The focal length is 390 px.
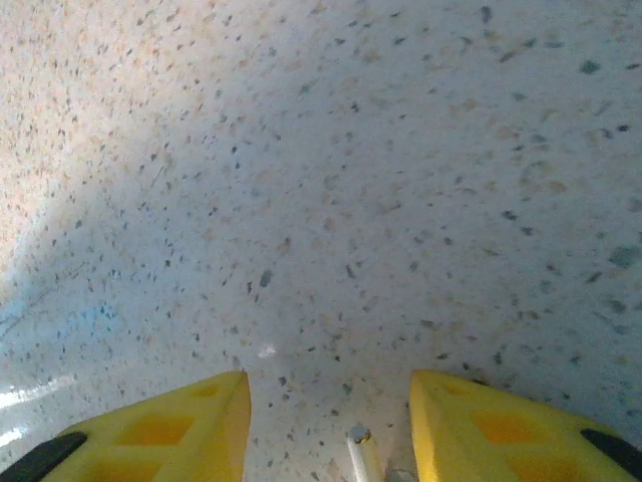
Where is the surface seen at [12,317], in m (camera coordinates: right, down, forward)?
(-0.144, 0.034, 0.181)

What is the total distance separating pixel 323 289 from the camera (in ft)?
0.350

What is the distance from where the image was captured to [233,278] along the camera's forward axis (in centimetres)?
12.1

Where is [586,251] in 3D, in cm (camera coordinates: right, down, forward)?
(5.4, 0.1, 7.9)

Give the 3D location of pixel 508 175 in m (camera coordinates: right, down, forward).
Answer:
(0.041, -0.015, 0.086)

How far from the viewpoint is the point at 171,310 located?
133 mm

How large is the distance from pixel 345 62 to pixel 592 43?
0.056 m

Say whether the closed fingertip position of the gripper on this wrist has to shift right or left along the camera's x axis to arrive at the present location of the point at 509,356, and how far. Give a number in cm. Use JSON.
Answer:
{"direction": "right", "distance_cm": 3.9}

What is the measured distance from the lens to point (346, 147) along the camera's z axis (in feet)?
0.343

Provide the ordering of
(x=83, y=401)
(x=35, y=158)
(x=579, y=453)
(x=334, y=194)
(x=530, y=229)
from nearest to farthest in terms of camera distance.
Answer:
(x=579, y=453) < (x=530, y=229) < (x=334, y=194) < (x=83, y=401) < (x=35, y=158)

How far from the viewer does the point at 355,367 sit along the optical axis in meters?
0.102

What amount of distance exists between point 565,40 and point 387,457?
0.103m

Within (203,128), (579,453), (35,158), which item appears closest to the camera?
(579,453)

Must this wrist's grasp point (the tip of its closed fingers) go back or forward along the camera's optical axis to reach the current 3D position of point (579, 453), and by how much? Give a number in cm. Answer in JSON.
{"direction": "back", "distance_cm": 3.6}

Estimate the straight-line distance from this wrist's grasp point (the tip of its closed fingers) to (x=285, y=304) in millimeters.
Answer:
29

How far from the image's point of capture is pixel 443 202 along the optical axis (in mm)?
92

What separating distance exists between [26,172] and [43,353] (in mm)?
83

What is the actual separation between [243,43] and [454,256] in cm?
9.1

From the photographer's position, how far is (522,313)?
8.4cm

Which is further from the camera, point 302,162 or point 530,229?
point 302,162

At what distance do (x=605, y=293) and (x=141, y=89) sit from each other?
155 millimetres

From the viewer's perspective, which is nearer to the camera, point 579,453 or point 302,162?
point 579,453

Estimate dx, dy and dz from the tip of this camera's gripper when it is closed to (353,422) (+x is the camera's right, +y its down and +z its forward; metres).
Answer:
(0.007, 0.011, 0.008)

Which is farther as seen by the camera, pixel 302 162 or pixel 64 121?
pixel 64 121

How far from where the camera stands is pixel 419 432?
84 mm

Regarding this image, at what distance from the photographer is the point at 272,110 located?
0.381ft

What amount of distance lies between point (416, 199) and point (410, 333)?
1.29 inches
